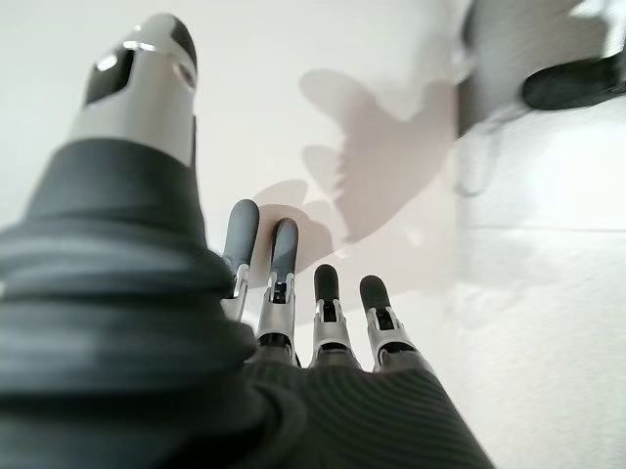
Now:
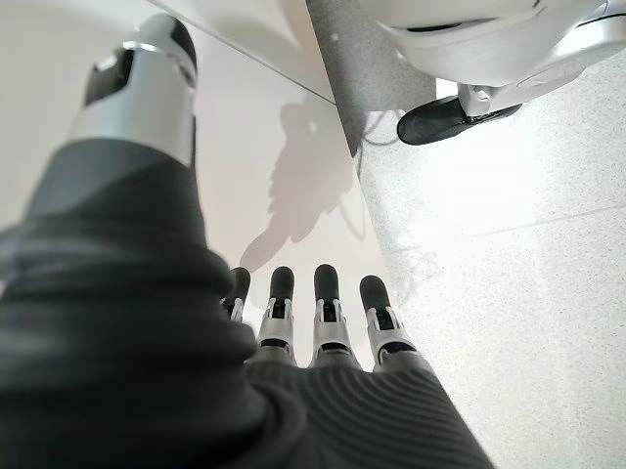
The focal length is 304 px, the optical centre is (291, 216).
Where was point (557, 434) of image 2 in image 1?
[588, 456]
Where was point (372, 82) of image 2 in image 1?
[502, 29]
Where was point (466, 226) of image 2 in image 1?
[564, 217]
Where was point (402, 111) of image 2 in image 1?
[530, 69]
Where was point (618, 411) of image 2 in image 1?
out of view
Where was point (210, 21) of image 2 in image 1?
out of view
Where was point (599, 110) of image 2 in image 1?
out of view
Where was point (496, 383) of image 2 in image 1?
[538, 388]
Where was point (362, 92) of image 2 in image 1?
[486, 39]
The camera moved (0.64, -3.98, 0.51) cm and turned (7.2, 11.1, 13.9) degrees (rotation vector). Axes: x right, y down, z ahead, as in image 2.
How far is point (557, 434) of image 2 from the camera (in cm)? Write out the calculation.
Same point in image 1: (588, 456)
Lens distortion: too large to triangulate
Estimated depth ≈ 56.4 cm
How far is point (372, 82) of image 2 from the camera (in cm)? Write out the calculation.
Same point in image 1: (502, 29)
Lens distortion: too large to triangulate
Estimated depth ≈ 60.4 cm
